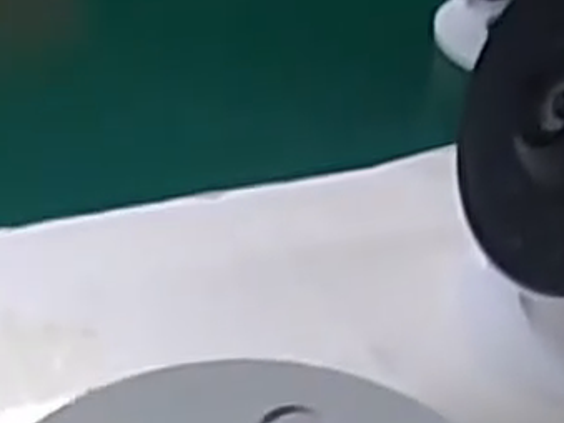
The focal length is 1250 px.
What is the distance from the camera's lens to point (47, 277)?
0.408 meters

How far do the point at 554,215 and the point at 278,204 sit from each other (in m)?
0.124

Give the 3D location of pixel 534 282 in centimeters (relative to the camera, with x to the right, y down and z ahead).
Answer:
(7.2, 2.0, 35.5)

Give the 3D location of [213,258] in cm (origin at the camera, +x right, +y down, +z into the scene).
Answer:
(-2.3, 1.6, 42.0)

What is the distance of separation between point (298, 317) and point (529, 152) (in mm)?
94

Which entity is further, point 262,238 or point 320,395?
point 262,238

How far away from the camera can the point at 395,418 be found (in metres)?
0.161

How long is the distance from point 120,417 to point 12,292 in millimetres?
257

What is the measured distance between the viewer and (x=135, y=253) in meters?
0.421

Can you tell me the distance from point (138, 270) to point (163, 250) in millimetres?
13

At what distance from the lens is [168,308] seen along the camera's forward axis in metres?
0.401

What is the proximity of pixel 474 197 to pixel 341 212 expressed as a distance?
72 millimetres

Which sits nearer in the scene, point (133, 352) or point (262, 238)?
point (133, 352)

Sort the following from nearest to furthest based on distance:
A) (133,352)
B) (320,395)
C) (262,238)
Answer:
(320,395) → (133,352) → (262,238)

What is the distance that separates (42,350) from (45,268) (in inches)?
1.50

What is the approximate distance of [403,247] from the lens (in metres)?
0.423

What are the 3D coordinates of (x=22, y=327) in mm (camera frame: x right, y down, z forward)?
(-80, 36, 390)

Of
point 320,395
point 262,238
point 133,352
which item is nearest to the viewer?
point 320,395

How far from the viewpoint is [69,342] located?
38.5 centimetres

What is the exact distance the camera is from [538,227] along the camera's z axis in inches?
13.98

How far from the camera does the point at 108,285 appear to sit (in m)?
0.406

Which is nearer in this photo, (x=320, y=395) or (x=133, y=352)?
(x=320, y=395)

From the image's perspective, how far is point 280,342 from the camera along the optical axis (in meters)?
0.394
